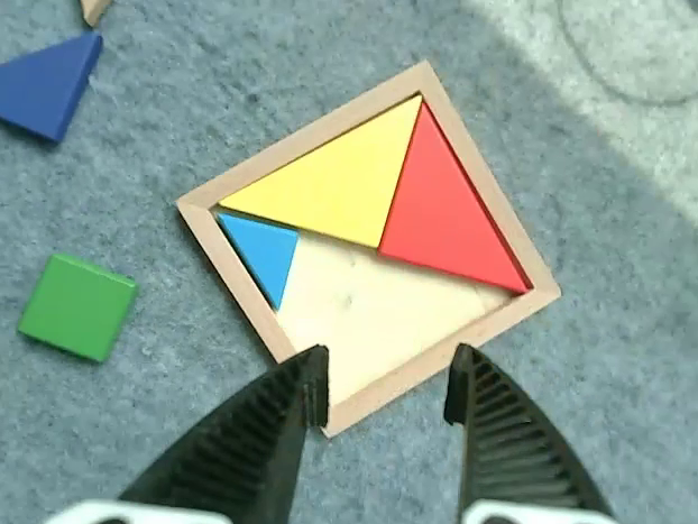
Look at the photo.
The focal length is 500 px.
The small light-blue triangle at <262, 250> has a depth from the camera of 20.9 centimetres.
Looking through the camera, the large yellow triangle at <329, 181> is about 21.0 centimetres away.
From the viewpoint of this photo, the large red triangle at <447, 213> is 21.5 centimetres away.
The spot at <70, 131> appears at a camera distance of 20.9 centimetres.
